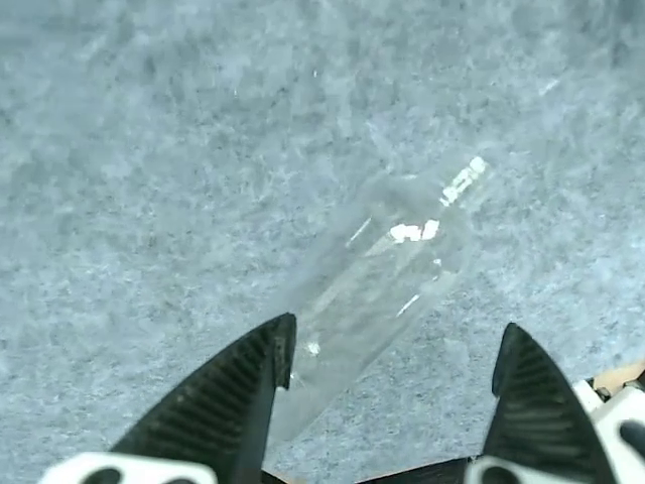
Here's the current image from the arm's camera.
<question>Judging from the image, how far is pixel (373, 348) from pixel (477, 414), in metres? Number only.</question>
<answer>0.069</answer>
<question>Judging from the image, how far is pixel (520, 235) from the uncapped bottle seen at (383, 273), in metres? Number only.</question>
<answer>0.053</answer>
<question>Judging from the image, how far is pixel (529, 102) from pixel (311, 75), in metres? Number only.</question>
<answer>0.071</answer>
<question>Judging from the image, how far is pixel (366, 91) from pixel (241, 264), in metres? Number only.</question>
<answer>0.072</answer>
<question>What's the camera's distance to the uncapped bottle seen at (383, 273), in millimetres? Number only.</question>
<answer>170</answer>
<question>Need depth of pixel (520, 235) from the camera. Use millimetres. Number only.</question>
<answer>170</answer>
